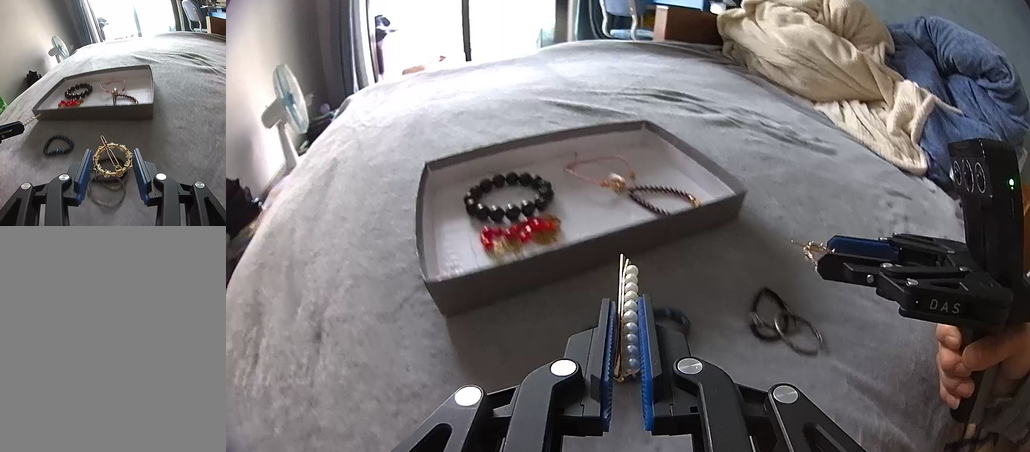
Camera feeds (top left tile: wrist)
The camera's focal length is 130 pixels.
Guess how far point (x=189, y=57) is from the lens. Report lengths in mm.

418

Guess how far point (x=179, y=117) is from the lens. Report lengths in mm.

207

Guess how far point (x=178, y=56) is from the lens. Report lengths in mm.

442

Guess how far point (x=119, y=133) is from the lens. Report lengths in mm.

214

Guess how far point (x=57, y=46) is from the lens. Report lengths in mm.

1556

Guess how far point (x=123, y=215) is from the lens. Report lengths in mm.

112

